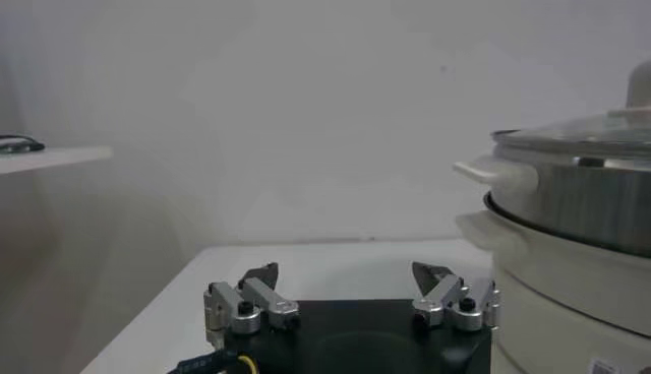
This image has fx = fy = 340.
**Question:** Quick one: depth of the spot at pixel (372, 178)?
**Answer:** 64.4 cm.

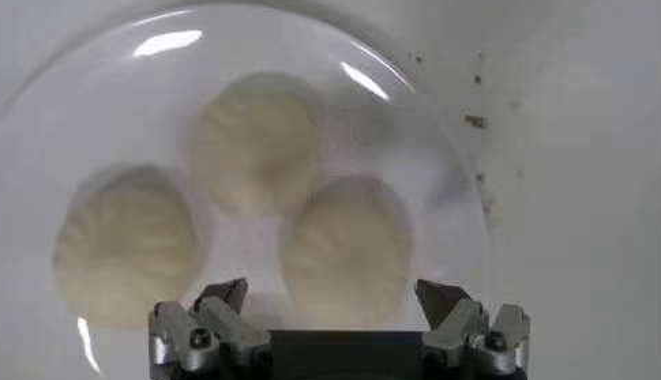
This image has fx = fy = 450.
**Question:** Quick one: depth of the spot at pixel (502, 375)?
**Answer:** 14.7 cm.

